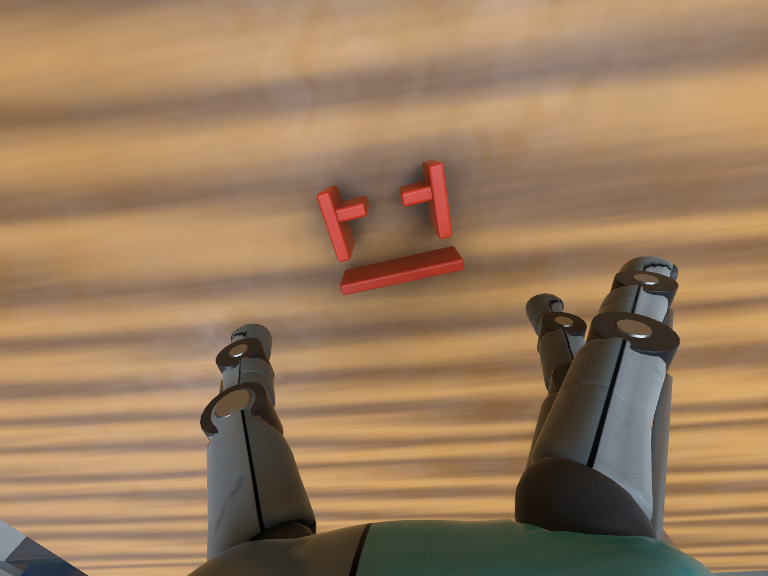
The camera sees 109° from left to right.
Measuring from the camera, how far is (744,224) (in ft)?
0.588

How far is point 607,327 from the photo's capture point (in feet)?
0.202

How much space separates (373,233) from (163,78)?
0.138m

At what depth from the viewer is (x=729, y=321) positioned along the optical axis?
214mm

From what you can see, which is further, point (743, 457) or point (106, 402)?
point (743, 457)

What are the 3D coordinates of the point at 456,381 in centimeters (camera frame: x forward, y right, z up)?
(24.6, 6.5, -8.4)

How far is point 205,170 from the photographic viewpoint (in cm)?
16.6

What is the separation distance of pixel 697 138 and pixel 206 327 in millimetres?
349

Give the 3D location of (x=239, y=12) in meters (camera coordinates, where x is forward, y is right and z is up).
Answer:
(0.133, -0.070, 0.134)

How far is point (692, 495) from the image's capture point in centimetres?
33.1

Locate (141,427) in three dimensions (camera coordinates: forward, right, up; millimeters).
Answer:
(277, -246, -142)

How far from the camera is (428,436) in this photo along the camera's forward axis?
28.2 cm

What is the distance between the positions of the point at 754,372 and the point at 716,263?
13.6 cm

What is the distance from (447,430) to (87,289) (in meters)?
0.328

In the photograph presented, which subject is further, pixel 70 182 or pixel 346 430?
pixel 346 430

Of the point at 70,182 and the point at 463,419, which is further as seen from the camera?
the point at 463,419

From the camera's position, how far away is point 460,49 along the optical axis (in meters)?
0.139

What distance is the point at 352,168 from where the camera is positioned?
16.5 cm

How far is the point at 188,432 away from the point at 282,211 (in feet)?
0.857

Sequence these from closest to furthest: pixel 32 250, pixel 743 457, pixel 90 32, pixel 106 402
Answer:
pixel 90 32
pixel 32 250
pixel 106 402
pixel 743 457

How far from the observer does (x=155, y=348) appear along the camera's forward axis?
230mm

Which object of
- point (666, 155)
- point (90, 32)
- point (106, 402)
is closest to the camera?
point (90, 32)

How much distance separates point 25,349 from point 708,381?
23.38 inches
